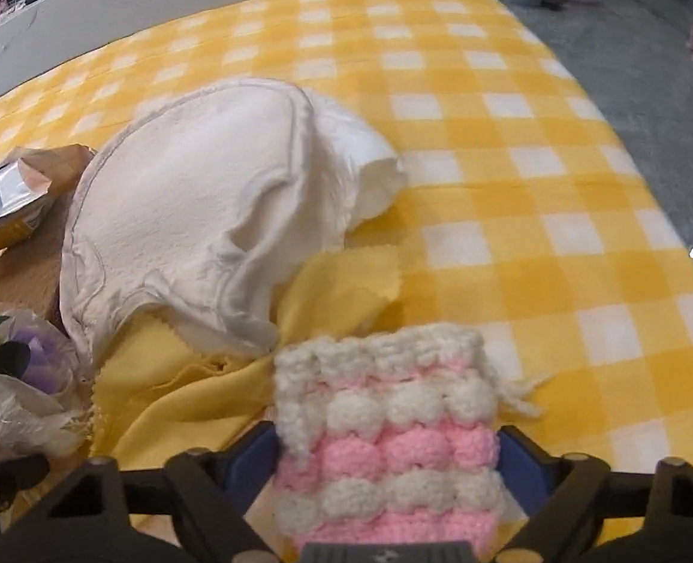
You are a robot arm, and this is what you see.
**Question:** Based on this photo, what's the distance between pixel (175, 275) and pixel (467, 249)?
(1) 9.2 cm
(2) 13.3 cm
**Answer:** 2

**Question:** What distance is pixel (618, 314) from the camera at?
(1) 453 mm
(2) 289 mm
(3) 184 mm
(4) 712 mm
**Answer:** 3

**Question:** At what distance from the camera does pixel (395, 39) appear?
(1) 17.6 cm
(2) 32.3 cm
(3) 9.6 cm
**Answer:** 2

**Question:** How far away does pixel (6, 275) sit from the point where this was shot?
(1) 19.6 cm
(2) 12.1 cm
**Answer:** 1

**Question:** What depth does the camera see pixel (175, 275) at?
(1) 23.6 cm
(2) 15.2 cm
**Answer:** 2

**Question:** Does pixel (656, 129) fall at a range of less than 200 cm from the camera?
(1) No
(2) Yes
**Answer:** 2

